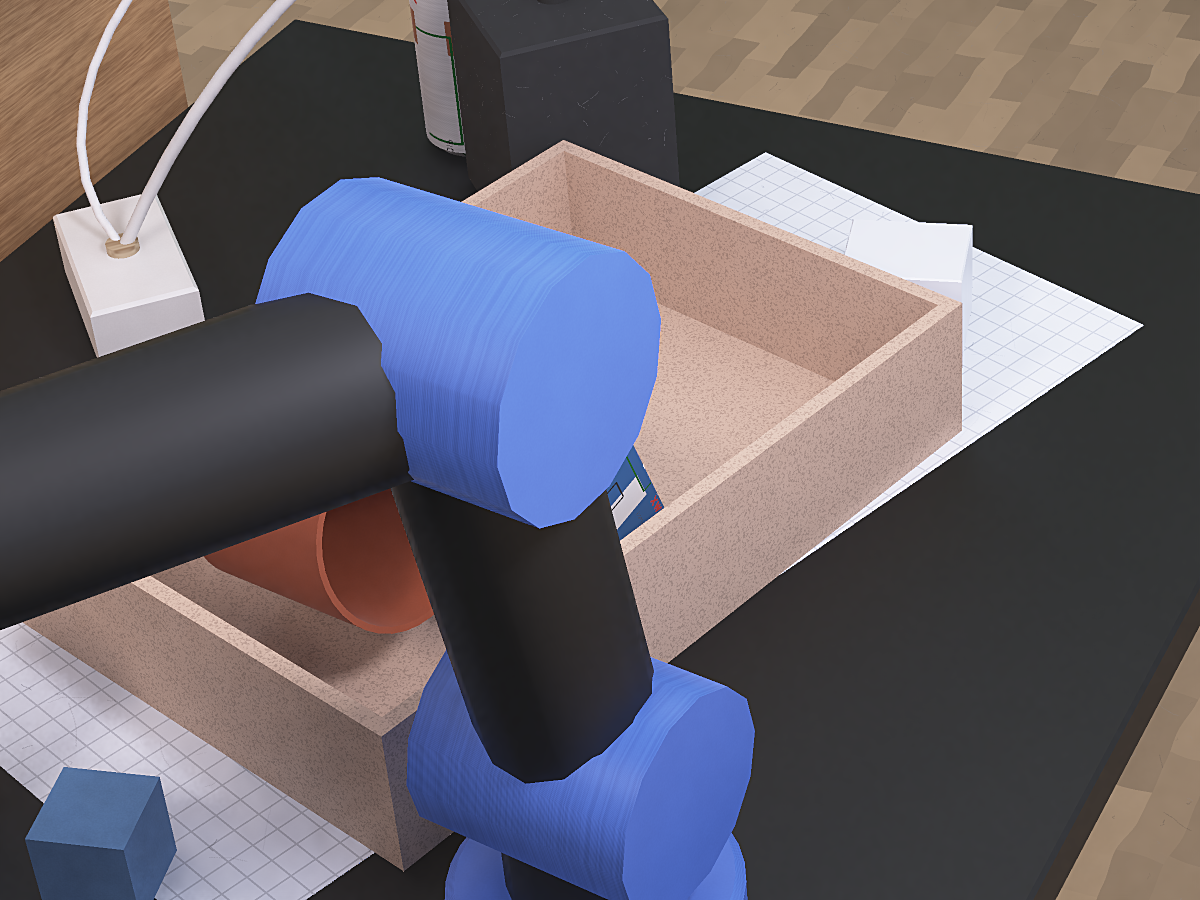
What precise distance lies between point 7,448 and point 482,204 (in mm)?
608

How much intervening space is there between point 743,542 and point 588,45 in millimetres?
329

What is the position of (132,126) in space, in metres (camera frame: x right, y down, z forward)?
(-0.307, -0.212, 1.792)

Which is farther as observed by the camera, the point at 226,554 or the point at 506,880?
the point at 226,554

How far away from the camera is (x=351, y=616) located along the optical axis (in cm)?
114.9

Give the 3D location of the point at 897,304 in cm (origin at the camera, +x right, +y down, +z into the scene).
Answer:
(14.3, -7.0, 130.8)

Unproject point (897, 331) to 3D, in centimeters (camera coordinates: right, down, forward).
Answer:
(14.4, -5.7, 131.7)

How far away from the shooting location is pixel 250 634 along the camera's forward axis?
1245mm

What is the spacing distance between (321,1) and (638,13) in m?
1.719

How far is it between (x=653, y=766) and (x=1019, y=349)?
48.7cm

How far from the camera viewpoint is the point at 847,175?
1.532 m

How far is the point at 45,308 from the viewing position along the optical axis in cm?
148.4

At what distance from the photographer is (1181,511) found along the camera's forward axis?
1270mm

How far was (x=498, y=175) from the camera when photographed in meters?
1.481

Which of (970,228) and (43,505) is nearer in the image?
(43,505)

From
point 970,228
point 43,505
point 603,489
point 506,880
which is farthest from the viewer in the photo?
point 970,228

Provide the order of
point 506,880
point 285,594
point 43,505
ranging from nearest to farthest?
point 43,505 → point 506,880 → point 285,594

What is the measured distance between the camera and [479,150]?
1.511 metres

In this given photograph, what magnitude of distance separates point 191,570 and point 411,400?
0.479 m

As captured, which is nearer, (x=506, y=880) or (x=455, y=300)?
(x=455, y=300)

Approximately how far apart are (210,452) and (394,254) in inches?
3.31

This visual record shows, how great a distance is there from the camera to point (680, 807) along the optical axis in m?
0.996

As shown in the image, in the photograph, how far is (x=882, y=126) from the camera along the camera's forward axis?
109.34 inches
